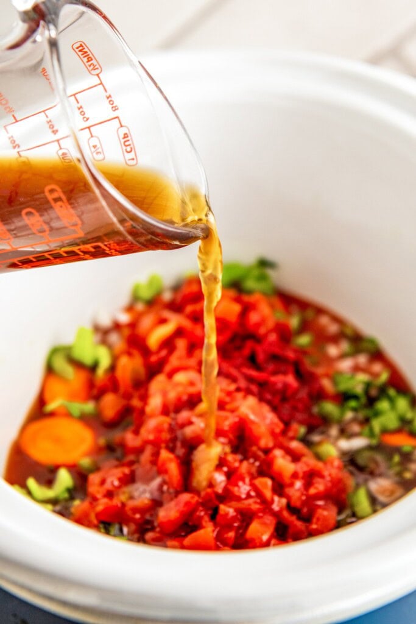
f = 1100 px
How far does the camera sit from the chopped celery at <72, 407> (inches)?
16.9 in.

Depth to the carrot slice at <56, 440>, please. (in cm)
42.1 cm.

